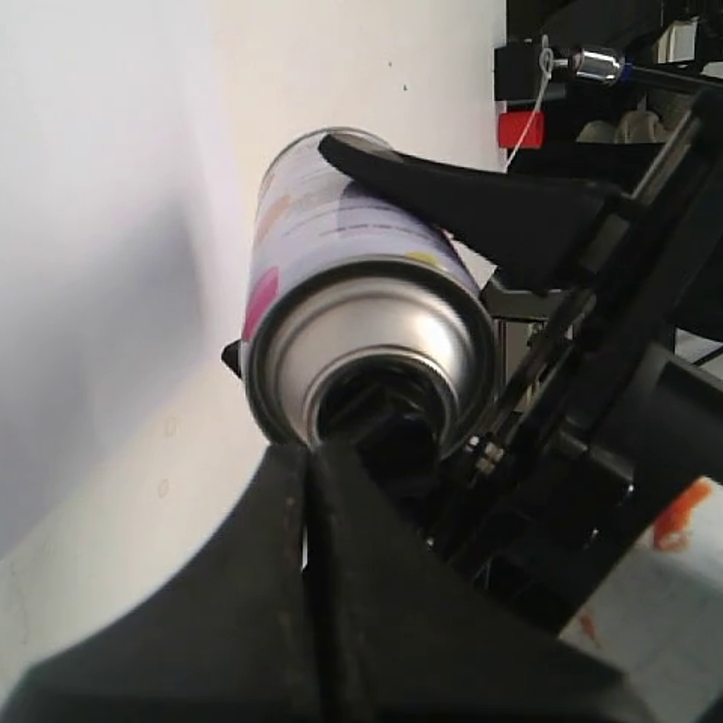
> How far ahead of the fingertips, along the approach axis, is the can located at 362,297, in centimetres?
Around 4.3 centimetres to go.
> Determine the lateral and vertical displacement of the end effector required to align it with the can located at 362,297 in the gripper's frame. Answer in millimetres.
Move the gripper 10 millimetres to the right and 25 millimetres up.
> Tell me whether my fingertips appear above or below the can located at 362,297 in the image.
The fingertips appear below the can located at 362,297 in the image.
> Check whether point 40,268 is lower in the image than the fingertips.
No.
